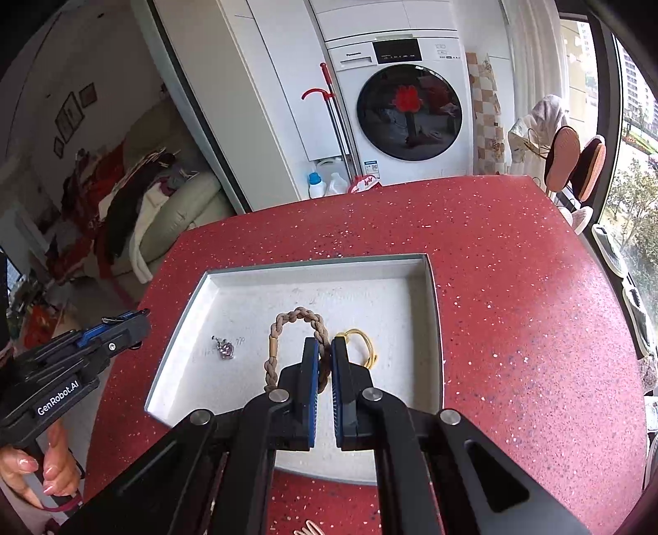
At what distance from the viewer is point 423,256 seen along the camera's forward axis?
0.247m

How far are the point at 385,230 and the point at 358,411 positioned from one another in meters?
0.299

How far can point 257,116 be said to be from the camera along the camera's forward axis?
2.740 ft

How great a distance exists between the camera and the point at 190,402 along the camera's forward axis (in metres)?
0.230

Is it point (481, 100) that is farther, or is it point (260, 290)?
point (481, 100)

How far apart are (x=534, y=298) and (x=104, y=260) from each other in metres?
1.529

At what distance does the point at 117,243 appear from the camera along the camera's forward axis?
896 millimetres

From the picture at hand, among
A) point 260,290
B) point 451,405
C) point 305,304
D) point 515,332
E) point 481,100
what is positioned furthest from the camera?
point 481,100

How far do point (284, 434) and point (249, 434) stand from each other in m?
0.011

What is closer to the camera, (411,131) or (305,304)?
(305,304)

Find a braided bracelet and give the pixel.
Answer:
(287, 342)

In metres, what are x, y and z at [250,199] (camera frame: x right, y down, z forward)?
(-0.377, -0.330, 1.159)

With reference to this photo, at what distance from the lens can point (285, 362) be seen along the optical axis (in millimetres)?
240

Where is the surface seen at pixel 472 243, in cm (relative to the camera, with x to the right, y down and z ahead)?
(18.2, -3.3, 28.6)

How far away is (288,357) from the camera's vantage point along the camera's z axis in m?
0.243

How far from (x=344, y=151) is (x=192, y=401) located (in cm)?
104.8

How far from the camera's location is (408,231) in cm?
33.1

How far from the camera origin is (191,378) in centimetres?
25.2
